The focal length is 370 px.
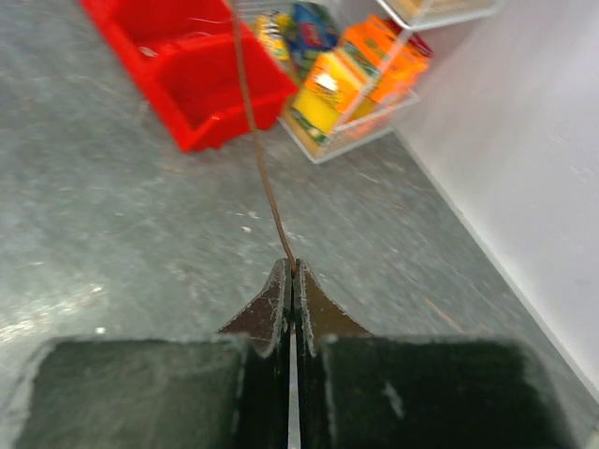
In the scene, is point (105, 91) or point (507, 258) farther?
point (507, 258)

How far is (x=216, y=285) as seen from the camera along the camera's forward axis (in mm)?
440

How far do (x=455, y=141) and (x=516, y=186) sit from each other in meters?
0.12

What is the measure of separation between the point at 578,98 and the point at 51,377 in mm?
607

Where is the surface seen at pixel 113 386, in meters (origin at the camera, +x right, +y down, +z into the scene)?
(-0.016, 0.014, 0.031)

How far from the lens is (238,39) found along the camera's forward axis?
52.0cm

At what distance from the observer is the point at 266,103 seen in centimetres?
49.4

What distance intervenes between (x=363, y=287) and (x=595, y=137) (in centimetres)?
35.8

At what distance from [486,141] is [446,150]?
2.80 inches

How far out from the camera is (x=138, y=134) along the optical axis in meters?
0.49

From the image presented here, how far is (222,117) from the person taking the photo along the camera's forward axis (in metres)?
0.45

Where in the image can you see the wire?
[265,178]

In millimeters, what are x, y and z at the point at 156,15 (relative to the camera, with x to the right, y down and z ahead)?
(-211, -314, 541)

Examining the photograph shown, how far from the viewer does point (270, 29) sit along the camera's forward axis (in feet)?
1.99

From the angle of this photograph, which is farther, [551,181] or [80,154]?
[551,181]

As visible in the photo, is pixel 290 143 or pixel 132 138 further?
pixel 290 143

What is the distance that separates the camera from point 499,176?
585 mm

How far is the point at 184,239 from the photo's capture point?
17.73 inches
